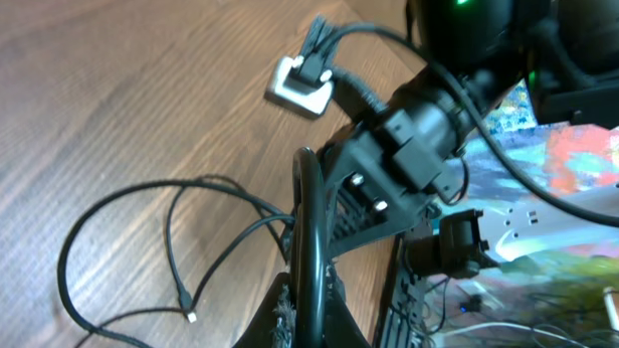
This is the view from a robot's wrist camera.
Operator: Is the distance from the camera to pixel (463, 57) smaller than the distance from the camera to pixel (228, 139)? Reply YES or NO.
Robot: YES
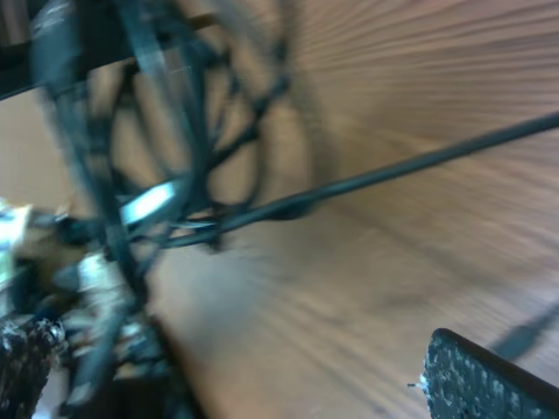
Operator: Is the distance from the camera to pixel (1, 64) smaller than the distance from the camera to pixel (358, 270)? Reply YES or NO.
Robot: YES
